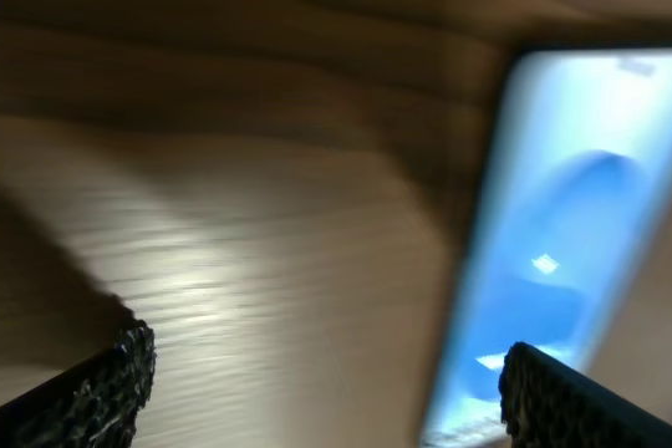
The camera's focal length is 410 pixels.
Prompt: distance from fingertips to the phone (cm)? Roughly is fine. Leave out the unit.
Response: 10

